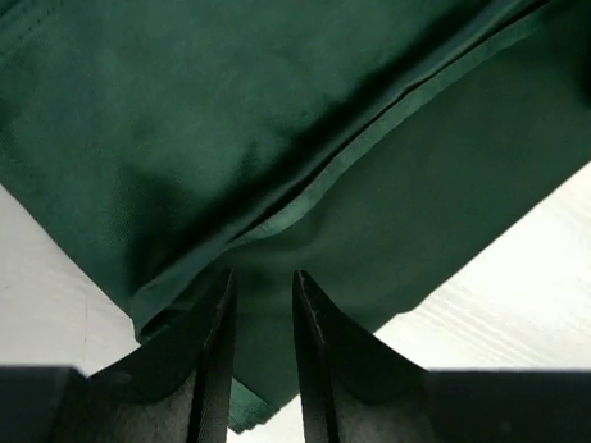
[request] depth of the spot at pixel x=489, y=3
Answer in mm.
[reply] That's 179 mm.
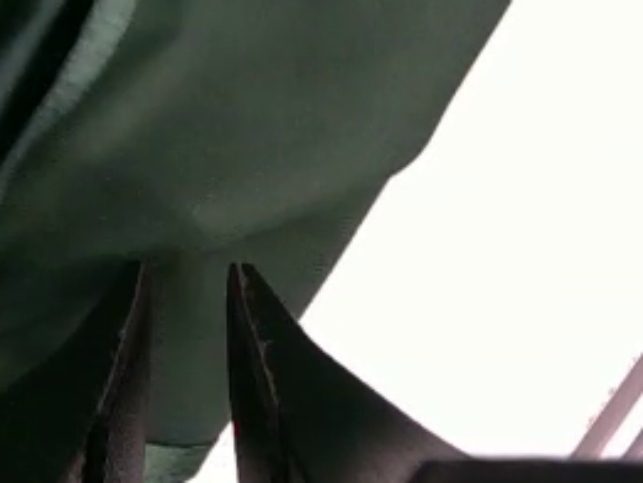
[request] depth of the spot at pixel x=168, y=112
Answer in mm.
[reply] That's 152 mm.
